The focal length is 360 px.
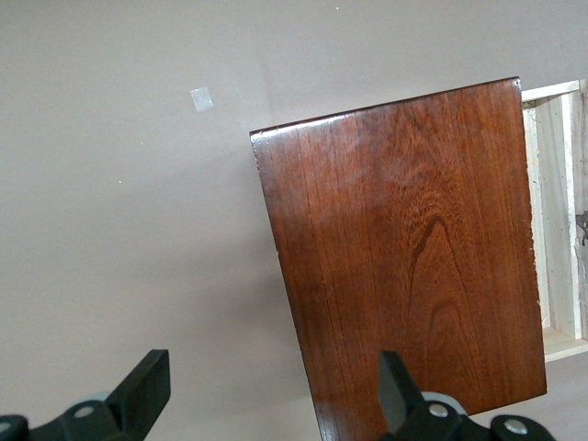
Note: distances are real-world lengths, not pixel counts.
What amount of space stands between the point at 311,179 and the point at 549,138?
11.98 inches

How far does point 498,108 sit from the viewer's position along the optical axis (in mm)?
333

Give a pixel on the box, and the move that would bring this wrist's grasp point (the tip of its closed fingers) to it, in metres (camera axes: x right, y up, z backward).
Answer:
(404, 249), offset (0.115, 0.038, -0.182)

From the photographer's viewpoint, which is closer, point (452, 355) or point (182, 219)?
point (452, 355)

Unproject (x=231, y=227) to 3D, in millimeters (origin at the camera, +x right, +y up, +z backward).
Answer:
(-97, -4, -535)

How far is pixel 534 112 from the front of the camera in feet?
1.395

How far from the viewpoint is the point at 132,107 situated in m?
0.492

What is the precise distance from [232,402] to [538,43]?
73.8 cm

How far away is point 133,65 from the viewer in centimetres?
48.3

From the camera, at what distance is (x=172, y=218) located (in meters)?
0.524

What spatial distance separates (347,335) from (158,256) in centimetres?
31.9

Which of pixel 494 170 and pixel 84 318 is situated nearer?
pixel 494 170

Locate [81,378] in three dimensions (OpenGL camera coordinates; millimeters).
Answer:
(-338, -241, -553)

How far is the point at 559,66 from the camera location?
0.539 metres

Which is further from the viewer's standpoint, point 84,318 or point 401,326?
point 84,318

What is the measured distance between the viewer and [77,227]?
1.683 ft

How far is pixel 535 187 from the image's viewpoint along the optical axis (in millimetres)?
445

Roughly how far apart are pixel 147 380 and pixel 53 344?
20.98 inches
